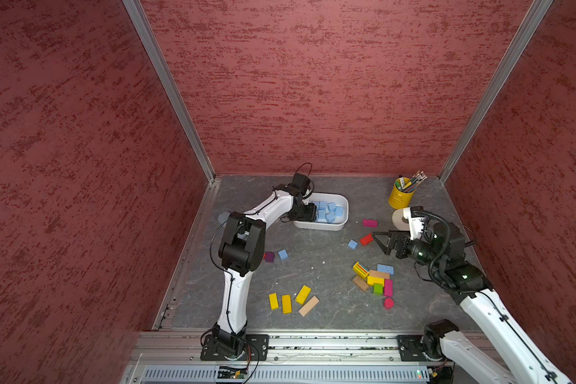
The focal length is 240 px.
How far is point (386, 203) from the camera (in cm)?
112.8
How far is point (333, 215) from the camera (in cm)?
105.9
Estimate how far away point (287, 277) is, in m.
0.904
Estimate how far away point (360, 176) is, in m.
1.239
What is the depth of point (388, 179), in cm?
125.3
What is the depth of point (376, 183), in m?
1.214
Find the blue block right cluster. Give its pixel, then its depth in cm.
(381, 268), 92.3 cm
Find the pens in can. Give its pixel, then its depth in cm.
(406, 185), 102.6 cm
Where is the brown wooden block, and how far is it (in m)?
(358, 280), 0.884 m
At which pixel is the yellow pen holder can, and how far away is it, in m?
(403, 190), 1.050 m
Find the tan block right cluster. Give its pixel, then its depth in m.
(379, 275), 0.903 m
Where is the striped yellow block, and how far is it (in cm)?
(358, 267), 90.2 cm
